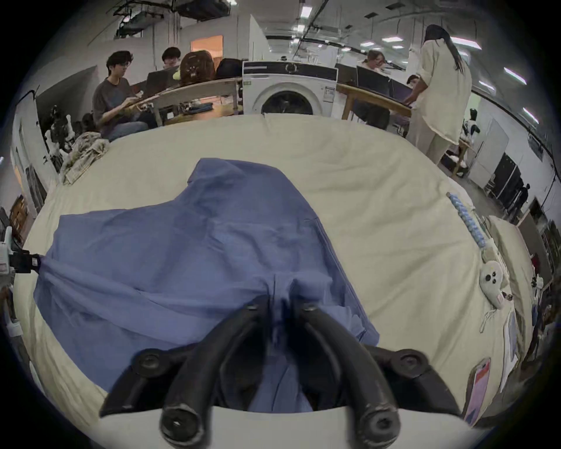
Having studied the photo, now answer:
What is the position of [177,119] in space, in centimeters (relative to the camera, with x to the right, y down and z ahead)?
(-99.3, -101.5, 118.5)

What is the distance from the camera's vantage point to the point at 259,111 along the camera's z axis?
0.925 meters

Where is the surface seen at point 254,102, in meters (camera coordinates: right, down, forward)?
(-0.165, -0.784, 0.870)

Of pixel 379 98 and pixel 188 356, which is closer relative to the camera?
pixel 188 356

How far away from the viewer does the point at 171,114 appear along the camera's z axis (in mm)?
1204

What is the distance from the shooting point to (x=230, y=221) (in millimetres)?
190

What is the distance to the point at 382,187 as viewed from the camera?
0.285 m

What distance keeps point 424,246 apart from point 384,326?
0.155 metres

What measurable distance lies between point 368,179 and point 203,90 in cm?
119.1

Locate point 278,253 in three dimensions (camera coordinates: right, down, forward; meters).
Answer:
(-0.002, 0.030, 0.168)

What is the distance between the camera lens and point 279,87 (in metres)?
0.790

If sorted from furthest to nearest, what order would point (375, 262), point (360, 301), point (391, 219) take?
point (391, 219) → point (375, 262) → point (360, 301)

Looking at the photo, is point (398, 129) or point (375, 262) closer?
point (375, 262)

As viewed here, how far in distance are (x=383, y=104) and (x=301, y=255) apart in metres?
1.236

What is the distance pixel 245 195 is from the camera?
0.211 meters

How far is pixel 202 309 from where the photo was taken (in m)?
0.127

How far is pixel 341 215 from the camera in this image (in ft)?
0.747

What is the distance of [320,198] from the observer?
0.814 feet

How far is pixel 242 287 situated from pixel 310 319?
0.275 feet

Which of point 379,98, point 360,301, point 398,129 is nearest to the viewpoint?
point 360,301

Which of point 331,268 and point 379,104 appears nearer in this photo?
point 331,268

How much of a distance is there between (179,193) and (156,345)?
23.0 centimetres
